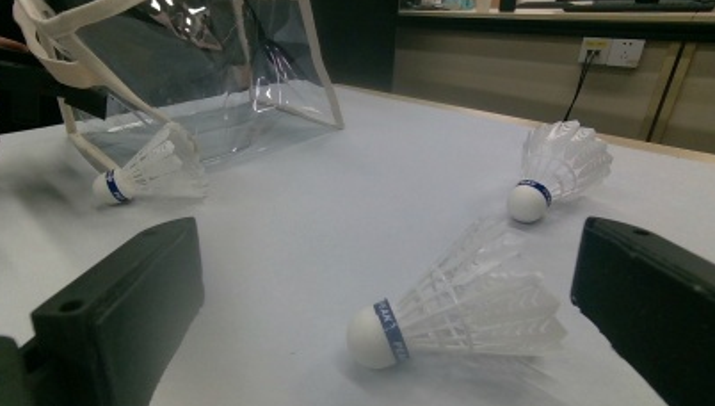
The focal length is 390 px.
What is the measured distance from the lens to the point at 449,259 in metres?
0.164

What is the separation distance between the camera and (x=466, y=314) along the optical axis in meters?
0.150

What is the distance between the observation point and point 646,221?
26.8cm

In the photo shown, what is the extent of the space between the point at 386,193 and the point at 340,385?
0.586ft

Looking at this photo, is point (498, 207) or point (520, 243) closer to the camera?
point (520, 243)

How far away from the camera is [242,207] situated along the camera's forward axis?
0.296 meters

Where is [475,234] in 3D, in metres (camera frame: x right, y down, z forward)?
(0.050, 0.013, 0.164)

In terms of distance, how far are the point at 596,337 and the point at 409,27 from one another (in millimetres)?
1733

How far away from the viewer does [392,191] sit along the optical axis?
316mm

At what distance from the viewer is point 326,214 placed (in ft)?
0.935

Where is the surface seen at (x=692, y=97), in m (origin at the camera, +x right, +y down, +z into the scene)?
(1.006, -0.318, 1.168)

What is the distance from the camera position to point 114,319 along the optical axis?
56 millimetres

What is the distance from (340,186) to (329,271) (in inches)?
4.49

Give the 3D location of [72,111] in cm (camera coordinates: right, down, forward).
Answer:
(-32.4, -10.4, 43.1)

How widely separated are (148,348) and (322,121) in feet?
1.412

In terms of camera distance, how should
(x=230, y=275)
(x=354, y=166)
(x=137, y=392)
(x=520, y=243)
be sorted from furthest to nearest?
(x=354, y=166) → (x=520, y=243) → (x=230, y=275) → (x=137, y=392)

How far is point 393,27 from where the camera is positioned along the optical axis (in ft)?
4.521

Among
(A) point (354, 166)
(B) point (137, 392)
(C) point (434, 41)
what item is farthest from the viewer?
(C) point (434, 41)

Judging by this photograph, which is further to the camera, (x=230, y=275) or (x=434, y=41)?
(x=434, y=41)

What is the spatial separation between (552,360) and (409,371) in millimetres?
63

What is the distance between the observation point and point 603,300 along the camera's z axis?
85mm

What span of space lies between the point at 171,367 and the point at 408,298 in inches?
4.25
